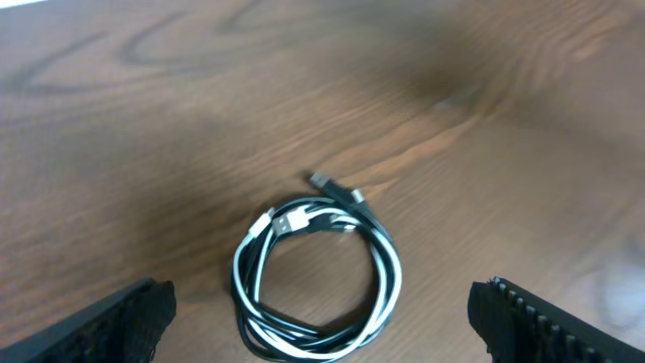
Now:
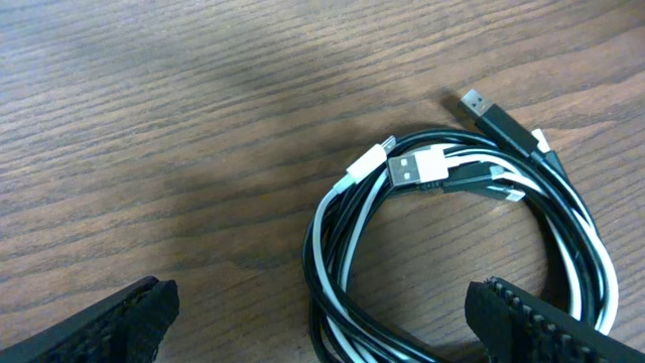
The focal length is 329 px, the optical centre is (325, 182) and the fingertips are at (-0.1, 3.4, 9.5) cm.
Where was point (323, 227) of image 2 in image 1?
[239, 267]
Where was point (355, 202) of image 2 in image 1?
[256, 249]
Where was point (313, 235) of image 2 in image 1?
[234, 272]
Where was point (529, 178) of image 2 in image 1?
[353, 218]
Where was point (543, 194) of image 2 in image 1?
[363, 226]
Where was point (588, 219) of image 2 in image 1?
[387, 236]
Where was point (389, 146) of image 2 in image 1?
[271, 213]
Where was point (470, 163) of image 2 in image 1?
[320, 215]
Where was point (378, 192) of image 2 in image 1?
[270, 240]
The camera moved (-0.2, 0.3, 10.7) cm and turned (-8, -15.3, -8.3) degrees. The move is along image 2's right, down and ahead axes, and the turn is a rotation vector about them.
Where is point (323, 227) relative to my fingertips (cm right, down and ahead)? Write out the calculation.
Same point in image 1: (239, 267)
Lens distortion: small, but the shift is too small to rely on once the turn is undone
Estimated depth ≈ 14.6 cm
Right of the camera = (x − centre x) × depth ÷ focal length = (323 − 325) × 14.6 ÷ 329 = -0.1 cm
Down from the camera = (y − centre y) × depth ÷ focal length = (227 − 182) × 14.6 ÷ 329 = 2.0 cm
From the fingertips = (right, down, depth) − fingertips = (-0.1, 2.0, 14.6) − (-0.1, 3.4, 9.5) = (0.0, -1.4, 5.1) cm
Between the fingers? no
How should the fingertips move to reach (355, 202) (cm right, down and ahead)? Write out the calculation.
Same point in image 1: (256, 249)
Lens distortion: small
Without the rotation = (256, 249) rotated by (8, 15.3, 8.3) degrees = (340, 197)
Parallax in x = 340 − 355 = -15 px
Pixels from centre = 340 − 325 = 15 px
Depth = (focal length × move right − pixels from centre × move ahead) ÷ parallax = (329 × (-0.2) − 15 × 10.7) ÷ (-15) = (-65.8 − 160.5) ÷ (-15) = -226.3 ÷ (-15) = 15.1 cm
Right of the camera = (x − centre x) × depth ÷ focal length = (355 − 325) × 15.1 ÷ 329 = 1.4 cm
Down from the camera = (y − centre y) × depth ÷ focal length = (202 − 182) × 15.1 ÷ 329 = 0.9 cm
From the fingertips = (right, down, depth) − fingertips = (1.4, 0.9, 15.1) − (-0.1, 3.4, 9.5) = (1.5, -2.5, 5.6) cm
Between the fingers? no
